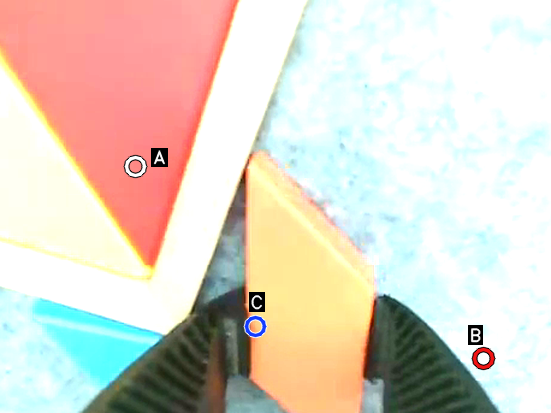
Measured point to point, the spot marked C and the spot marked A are 39 mm apart.
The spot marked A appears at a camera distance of 102 mm.
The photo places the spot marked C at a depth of 110 mm.
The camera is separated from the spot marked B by 122 mm.
